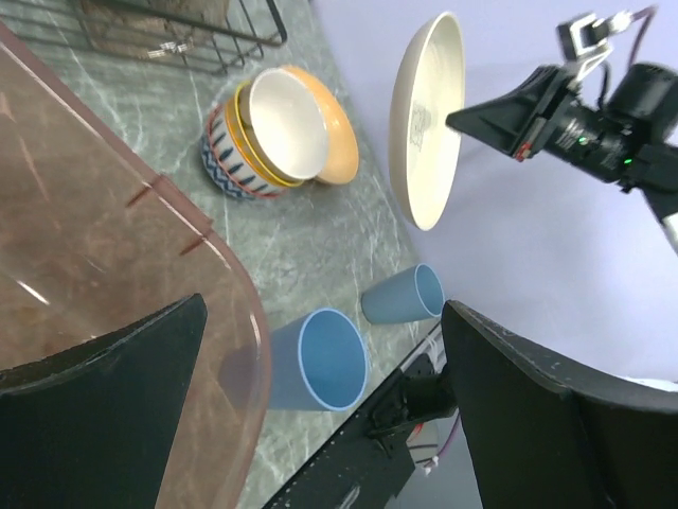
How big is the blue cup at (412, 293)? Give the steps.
Actual size ≈ 12.2 cm
Edges: (361, 303), (442, 288)
Size in the image = √((442 - 361)² + (303 - 288)²) = 82 px
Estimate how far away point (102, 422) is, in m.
0.087
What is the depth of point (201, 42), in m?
0.484
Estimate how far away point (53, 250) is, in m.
0.332
